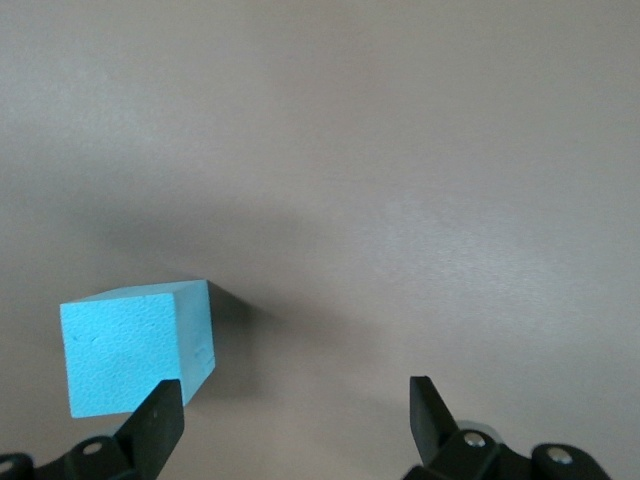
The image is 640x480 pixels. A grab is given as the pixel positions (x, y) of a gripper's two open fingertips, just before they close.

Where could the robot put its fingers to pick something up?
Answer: [[136, 410], [164, 268]]

